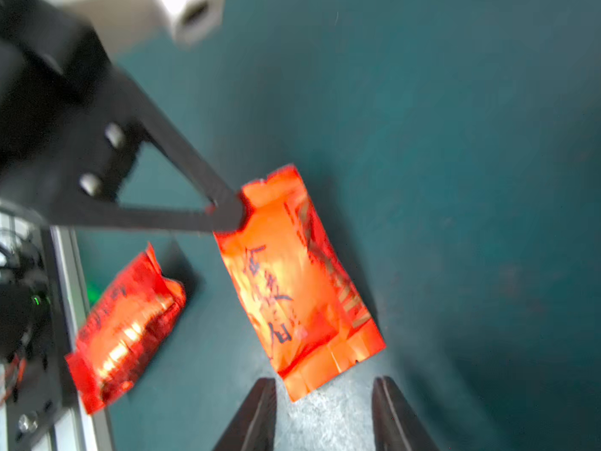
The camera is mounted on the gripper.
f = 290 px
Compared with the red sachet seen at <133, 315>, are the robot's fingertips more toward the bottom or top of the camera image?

bottom

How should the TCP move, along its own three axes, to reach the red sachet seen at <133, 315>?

left 12.5 cm, down 4.5 cm and forward 8.6 cm

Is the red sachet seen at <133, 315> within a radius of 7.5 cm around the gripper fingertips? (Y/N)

N

